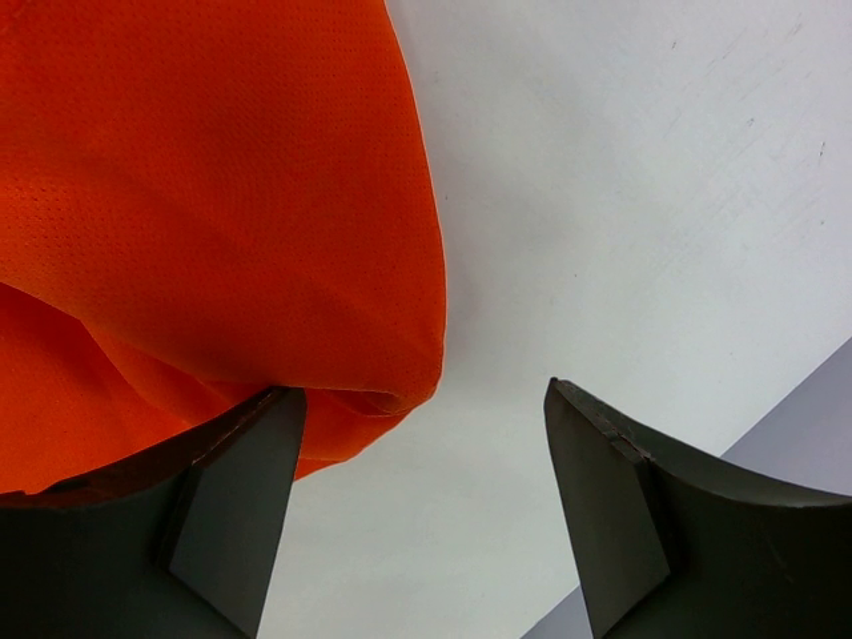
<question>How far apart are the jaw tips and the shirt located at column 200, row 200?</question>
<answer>Approximately 7.6 cm</answer>
